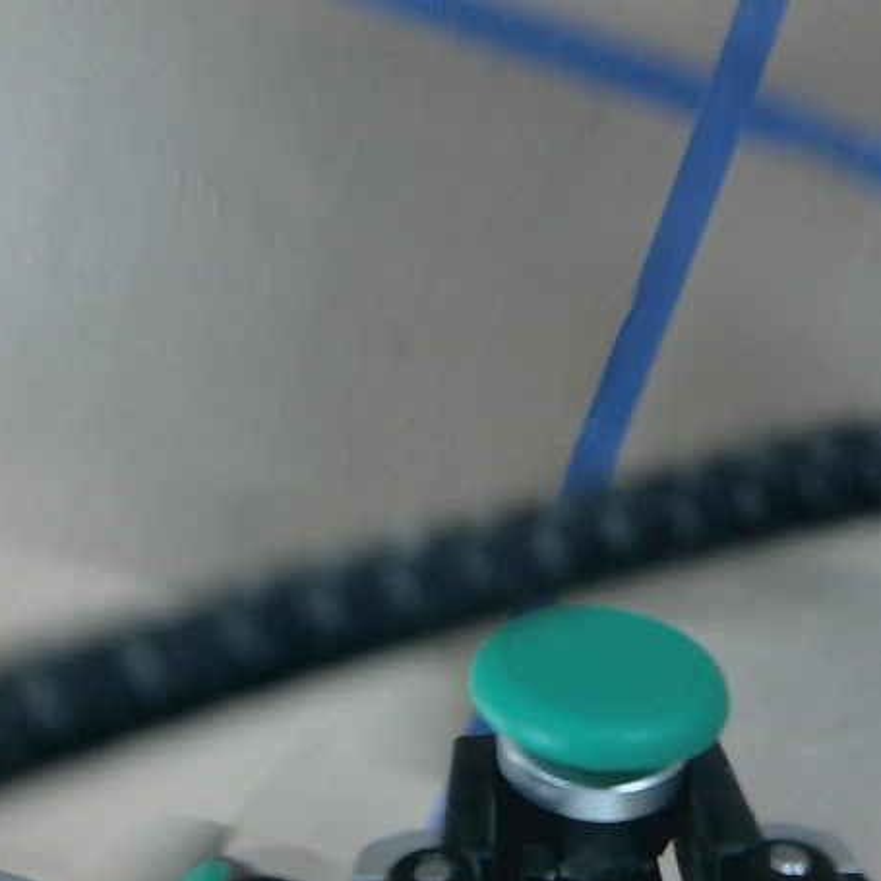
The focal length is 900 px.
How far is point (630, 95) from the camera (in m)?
0.203
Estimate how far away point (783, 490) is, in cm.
21.9
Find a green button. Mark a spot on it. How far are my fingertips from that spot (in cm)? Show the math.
Where the fingertips would meet: at (582, 790), depth ≈ 16.0 cm
Green button: at (599, 688), depth ≈ 14.7 cm
Forward = object depth − fingertip depth = 14.7 − 16.0 = -1.3 cm
Right of the fingertips ≈ 0.2 cm
Down from the fingertips ≈ -2.1 cm
Total distance = √(forward² + right² + down²) = √((-1.3)² + 0.2² + (-2.1)²) = 2.5 cm
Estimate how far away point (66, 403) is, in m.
0.217
